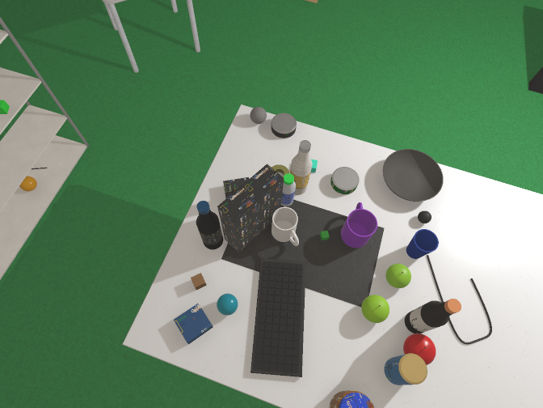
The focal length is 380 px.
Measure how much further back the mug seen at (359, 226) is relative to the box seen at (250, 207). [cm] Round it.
23 cm.
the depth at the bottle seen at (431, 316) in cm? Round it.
90 cm.
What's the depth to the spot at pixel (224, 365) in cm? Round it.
98 cm.
